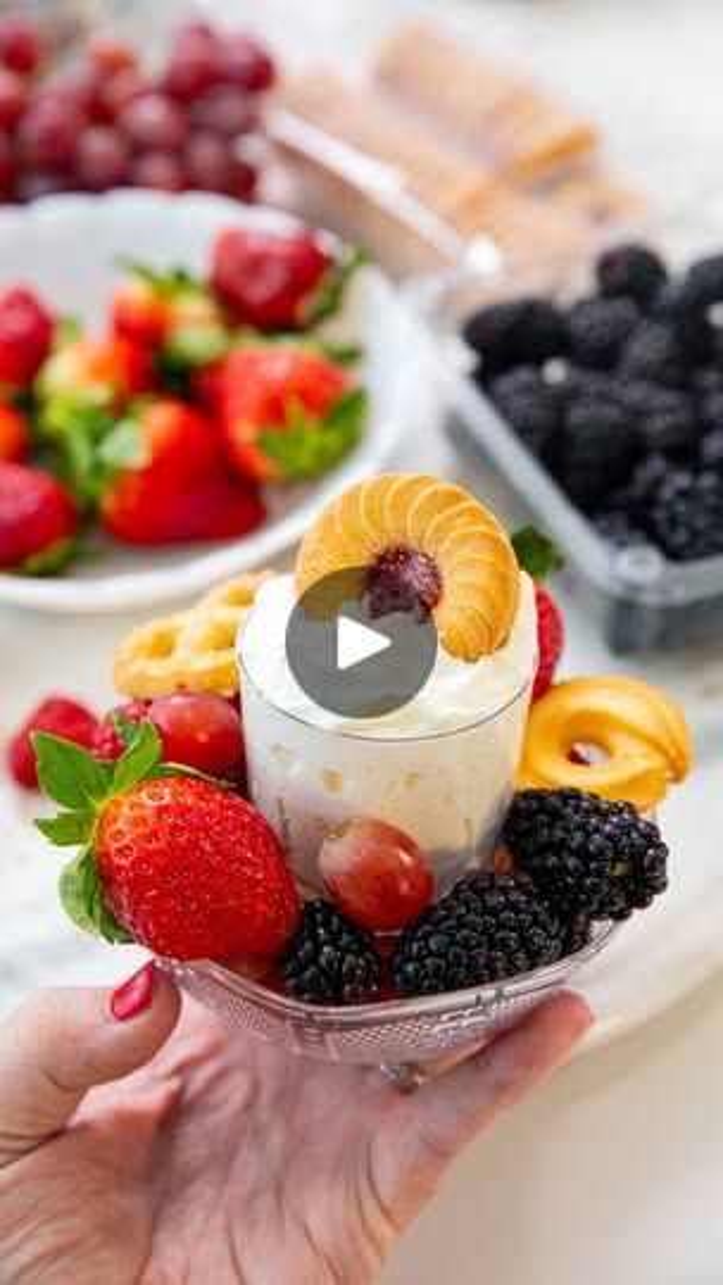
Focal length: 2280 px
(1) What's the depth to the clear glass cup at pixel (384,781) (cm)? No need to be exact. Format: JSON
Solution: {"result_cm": 48}
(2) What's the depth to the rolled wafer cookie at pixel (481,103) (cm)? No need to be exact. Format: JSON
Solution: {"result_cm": 90}
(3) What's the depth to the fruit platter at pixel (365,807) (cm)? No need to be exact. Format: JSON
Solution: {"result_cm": 48}
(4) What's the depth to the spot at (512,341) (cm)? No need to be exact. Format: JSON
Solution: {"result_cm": 73}
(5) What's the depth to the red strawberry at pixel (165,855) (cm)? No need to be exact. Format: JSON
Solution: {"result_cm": 46}
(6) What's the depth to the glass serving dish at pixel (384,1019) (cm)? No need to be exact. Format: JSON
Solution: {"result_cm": 48}
